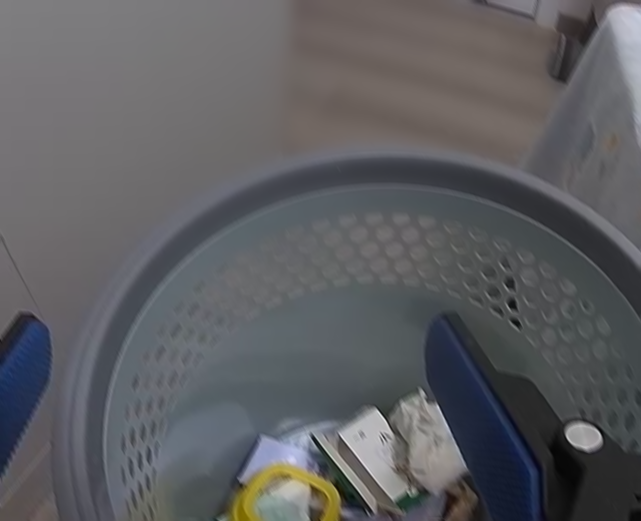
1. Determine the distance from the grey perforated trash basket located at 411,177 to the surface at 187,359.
14.6 centimetres
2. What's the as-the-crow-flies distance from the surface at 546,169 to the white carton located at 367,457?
37.6 centimetres
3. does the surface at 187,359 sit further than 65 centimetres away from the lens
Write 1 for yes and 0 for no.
0
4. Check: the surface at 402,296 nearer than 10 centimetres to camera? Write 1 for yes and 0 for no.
0
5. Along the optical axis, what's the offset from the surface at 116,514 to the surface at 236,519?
16.4 centimetres
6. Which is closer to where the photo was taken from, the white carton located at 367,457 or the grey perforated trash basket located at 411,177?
The grey perforated trash basket
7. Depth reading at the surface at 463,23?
137.5 centimetres
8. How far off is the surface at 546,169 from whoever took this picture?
56.3 centimetres
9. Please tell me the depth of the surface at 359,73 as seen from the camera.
117.1 centimetres
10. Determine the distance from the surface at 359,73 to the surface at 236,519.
104.0 centimetres
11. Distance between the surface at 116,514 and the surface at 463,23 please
149.9 centimetres
